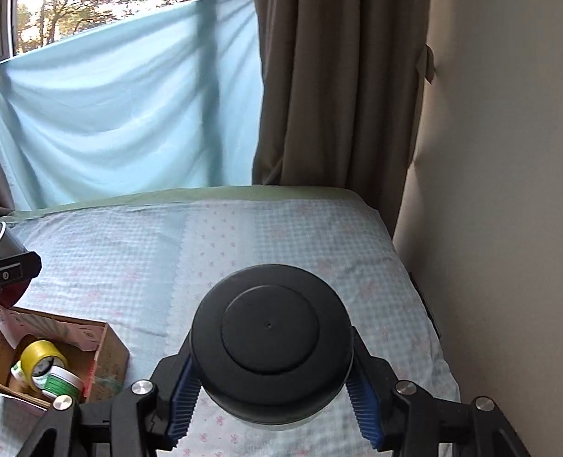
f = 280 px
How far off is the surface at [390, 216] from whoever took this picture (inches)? About 35.6in
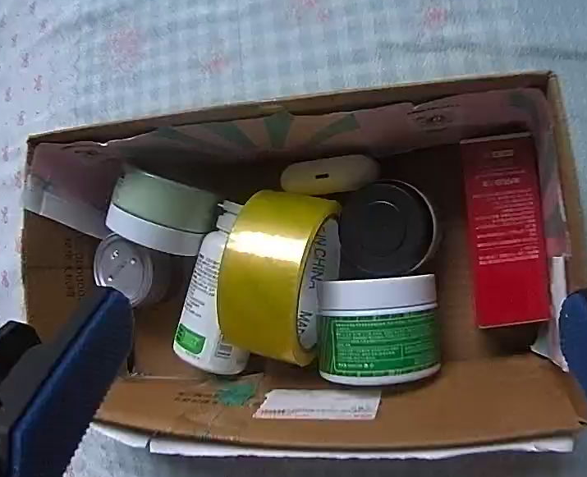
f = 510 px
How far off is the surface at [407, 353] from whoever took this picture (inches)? About 10.0in
